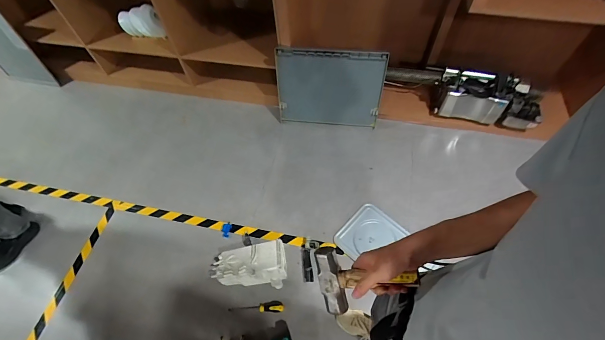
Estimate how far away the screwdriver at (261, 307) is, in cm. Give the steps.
Edges: (229, 308), (284, 308)
Real span parallel to the image plane ≈ 25.0 cm
Span in the image = 284 - 229 = 55 px
Focal length ≈ 300 px
Depth = focal length * real span / span in the image = 300 * 25.0 / 55 = 136.4 cm
